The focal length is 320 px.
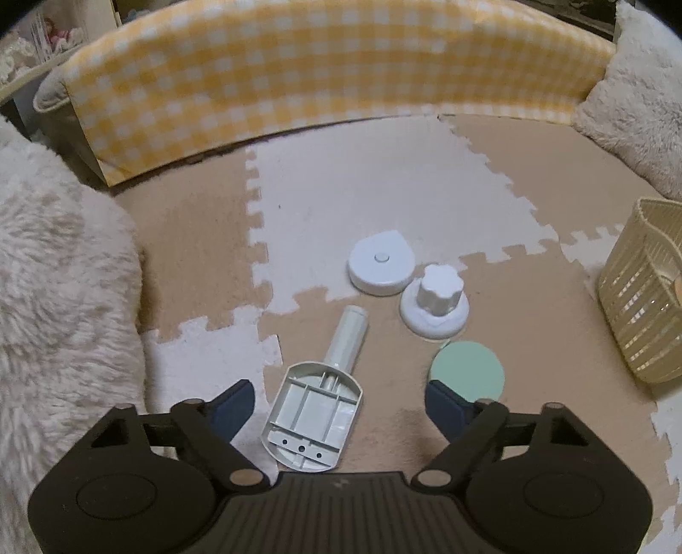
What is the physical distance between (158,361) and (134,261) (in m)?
0.081

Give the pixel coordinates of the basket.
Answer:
[643, 290]

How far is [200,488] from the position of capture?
0.054 meters

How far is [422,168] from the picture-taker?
1.074 ft

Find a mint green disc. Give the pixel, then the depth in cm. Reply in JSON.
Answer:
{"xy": [466, 375], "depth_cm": 18.3}

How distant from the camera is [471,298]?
0.231m

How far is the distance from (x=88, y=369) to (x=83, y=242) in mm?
86

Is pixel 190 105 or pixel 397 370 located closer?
pixel 397 370

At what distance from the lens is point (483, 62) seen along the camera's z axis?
322 mm

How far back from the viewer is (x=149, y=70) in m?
0.249

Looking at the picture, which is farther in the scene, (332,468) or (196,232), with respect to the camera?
(196,232)

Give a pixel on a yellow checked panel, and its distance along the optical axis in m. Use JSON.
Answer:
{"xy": [323, 72], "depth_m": 0.321}

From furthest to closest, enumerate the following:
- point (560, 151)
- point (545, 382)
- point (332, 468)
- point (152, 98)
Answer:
1. point (560, 151)
2. point (152, 98)
3. point (545, 382)
4. point (332, 468)

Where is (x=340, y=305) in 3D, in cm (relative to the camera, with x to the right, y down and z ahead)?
(0.0, -0.4, 23.5)

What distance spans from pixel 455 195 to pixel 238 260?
0.735 ft

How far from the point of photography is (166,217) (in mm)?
317

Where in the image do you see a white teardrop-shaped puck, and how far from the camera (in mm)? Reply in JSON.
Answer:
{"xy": [381, 262], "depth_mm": 235}

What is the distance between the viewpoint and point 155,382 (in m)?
0.209

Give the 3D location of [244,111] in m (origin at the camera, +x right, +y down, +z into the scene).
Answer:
(-0.127, -0.264, 0.347)

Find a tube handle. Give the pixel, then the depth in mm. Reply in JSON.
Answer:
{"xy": [313, 413], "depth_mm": 177}

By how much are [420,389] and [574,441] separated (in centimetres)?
13.0

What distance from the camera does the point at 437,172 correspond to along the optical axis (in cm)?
32.3
